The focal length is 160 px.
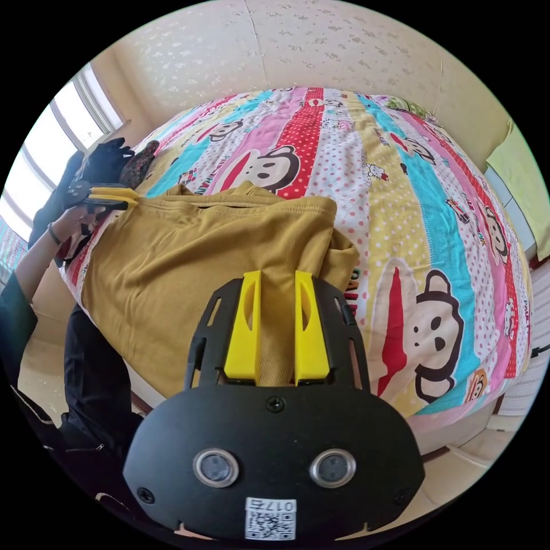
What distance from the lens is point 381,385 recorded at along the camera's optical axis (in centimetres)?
13.3

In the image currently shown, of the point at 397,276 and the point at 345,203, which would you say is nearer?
the point at 397,276

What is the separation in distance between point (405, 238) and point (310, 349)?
0.257m

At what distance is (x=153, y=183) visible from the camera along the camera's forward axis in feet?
1.212

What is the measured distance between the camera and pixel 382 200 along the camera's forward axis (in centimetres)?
23.3

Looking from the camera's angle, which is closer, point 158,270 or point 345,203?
point 158,270

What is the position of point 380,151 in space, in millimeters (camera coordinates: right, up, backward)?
(276, 334, -283)

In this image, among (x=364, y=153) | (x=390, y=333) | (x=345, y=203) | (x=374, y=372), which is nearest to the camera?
(x=374, y=372)

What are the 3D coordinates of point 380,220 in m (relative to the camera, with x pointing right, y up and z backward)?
(0.173, 0.097, -0.219)

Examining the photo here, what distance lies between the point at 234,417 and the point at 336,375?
43 mm

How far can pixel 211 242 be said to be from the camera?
184 mm

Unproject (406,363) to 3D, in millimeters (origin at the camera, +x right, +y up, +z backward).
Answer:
(145, -92, -127)

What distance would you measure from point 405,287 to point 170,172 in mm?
646

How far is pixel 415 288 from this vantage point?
0.572 feet

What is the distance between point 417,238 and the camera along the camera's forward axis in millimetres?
201

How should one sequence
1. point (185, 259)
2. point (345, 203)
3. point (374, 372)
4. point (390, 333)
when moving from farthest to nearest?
point (345, 203) → point (185, 259) → point (390, 333) → point (374, 372)

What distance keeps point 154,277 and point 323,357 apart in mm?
233

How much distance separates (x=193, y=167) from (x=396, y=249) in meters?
0.530

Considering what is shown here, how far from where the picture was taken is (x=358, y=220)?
0.220 m

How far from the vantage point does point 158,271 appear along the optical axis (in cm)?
19.0

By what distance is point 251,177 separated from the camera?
295 millimetres

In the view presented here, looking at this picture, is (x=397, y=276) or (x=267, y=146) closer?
(x=397, y=276)

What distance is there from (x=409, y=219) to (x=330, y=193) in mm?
153
